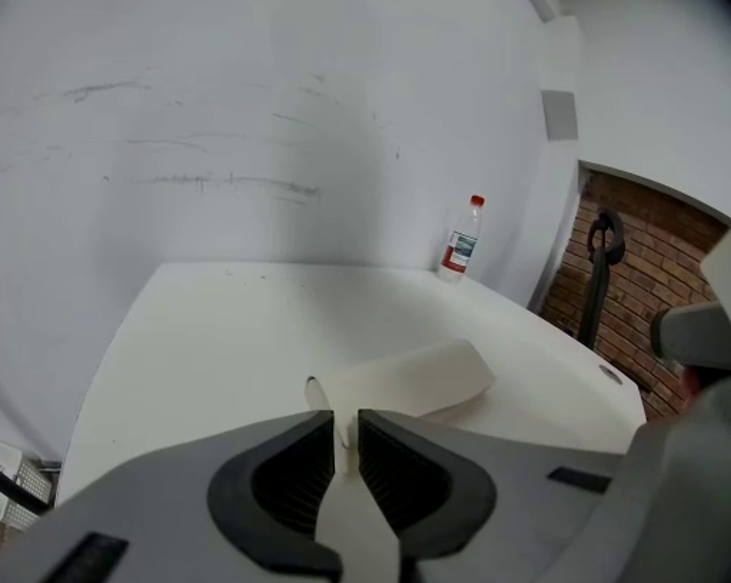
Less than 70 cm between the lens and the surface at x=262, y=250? yes
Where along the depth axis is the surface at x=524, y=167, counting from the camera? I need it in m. about 0.730 m
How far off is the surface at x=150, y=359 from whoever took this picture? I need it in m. about 0.131 m
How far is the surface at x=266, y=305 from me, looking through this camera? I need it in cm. about 25.6 cm
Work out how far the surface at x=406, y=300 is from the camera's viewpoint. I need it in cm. about 38.3 cm
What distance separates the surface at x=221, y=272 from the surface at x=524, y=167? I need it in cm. about 110.0 cm
